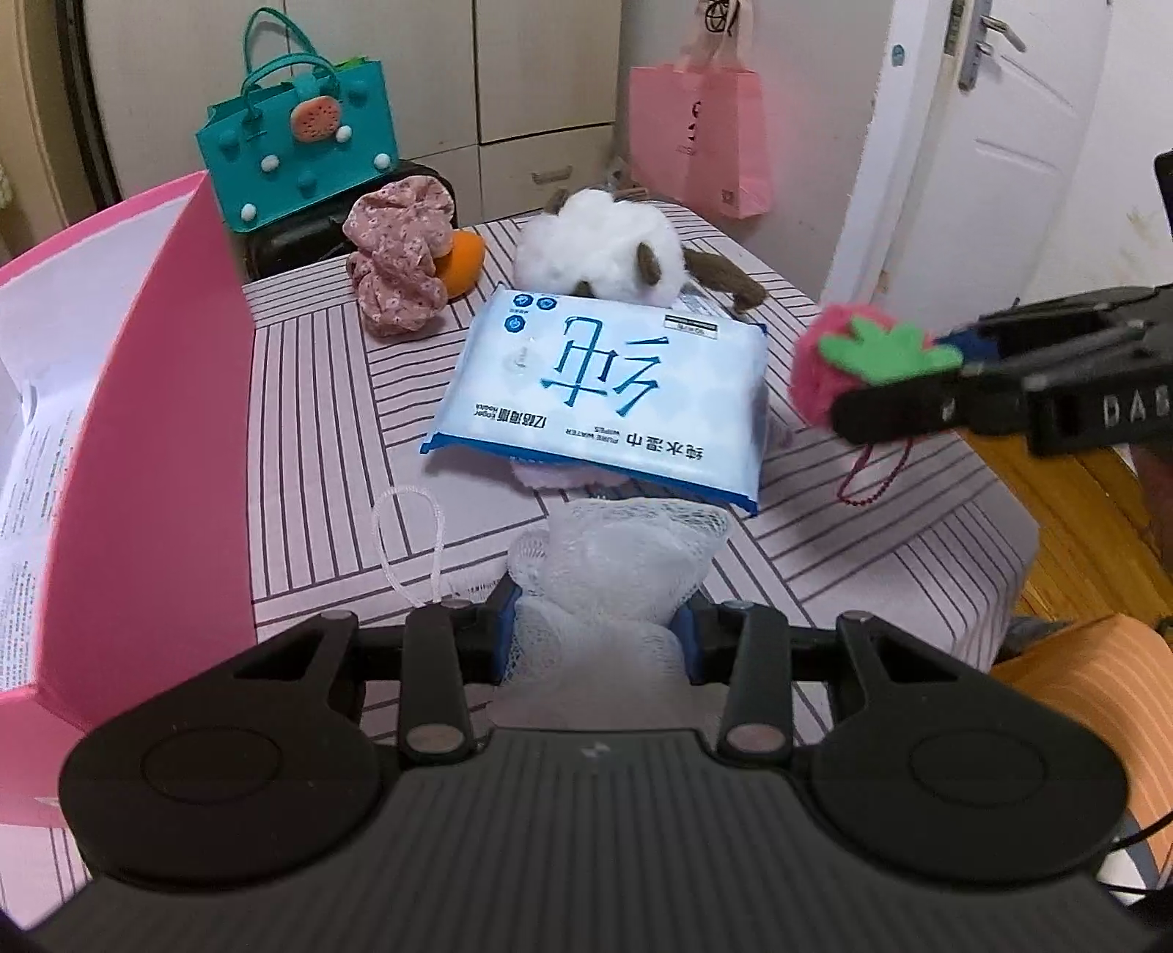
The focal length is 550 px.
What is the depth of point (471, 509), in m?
0.216
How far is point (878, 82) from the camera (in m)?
0.565
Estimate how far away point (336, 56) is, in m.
0.693
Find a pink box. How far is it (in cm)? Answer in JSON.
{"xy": [144, 398], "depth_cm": 12.3}
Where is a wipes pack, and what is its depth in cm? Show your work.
Position in the image: (653, 395)
Edge pixels: (458, 362), (766, 419)
Size in the image = √((766 − 458)² + (419 − 362)²) = 313 px
Real size ≈ 12.2 cm
Distance = focal length × real size / size in the image = 550 × 12.2 / 313 = 21.4 cm
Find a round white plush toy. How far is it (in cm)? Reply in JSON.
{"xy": [596, 246], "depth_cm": 23.1}
